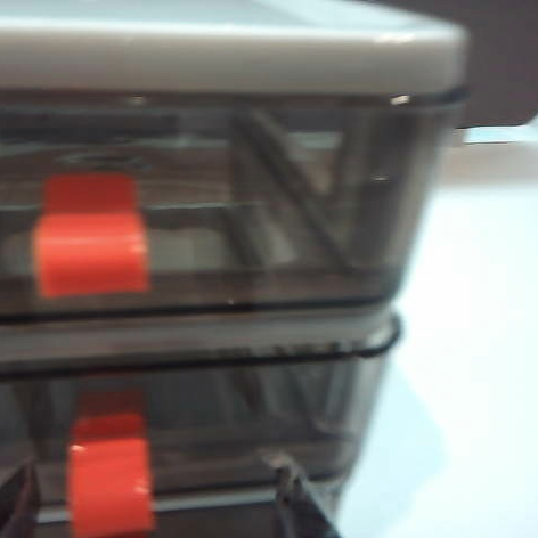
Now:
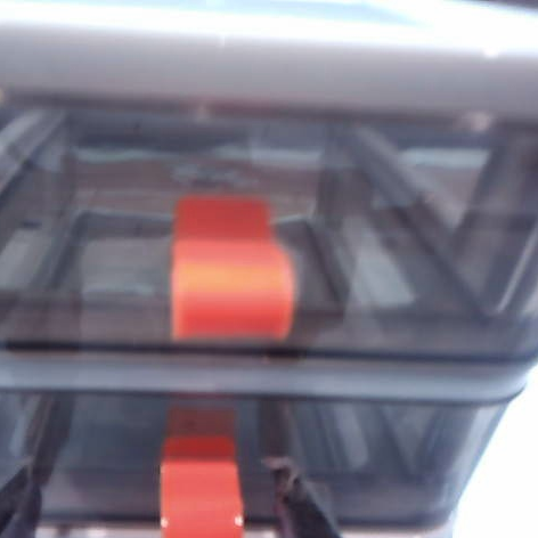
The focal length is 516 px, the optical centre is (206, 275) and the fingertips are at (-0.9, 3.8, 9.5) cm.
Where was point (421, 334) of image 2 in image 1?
[286, 285]
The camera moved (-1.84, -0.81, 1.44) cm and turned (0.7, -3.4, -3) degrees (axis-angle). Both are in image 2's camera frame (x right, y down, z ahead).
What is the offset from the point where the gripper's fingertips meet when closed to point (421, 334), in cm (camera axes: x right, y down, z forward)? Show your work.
Same point in image 1: (286, 285)
Lens distortion: small
With the camera's turn undone = (286, 285) rotated by (-0.7, 3.4, 3) degrees = (317, 296)
Parallax in x = 317 − 421 = -104 px
Pixels from centre = 317 − 206 = 111 px
Depth = (focal length × move right − pixels from centre × move ahead) ÷ parallax = (516 × (-1.84) − 111 × 1.44) ÷ (-104) = (-949.44 − 159.84) ÷ (-104) = -1109.28 ÷ (-104) = 10.7 cm
Right of the camera = (x − centre x) × depth ÷ focal length = (421 − 206) × 10.7 ÷ 516 = 4.5 cm
Down from the camera = (y − centre y) × depth ÷ focal length = (334 − 275) × 10.7 ÷ 516 = 1.2 cm
From the fingertips = (right, down, depth) − fingertips = (4.5, 1.2, 10.7) − (-0.9, 3.8, 9.5) = (5.4, -2.6, 1.2) cm
Between the fingers? no
